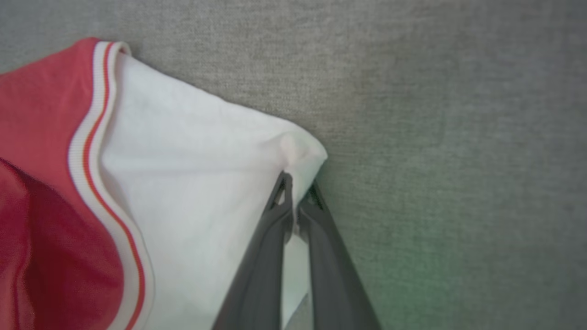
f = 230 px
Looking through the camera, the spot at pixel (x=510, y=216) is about 8.0 cm away.
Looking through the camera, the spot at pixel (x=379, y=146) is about 8.5 cm away.
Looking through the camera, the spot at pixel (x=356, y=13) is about 8.1 cm away.
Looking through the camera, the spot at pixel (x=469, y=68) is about 7.6 cm away.
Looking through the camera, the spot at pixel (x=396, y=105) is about 8.2 cm away.
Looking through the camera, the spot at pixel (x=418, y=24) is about 7.7 cm away.
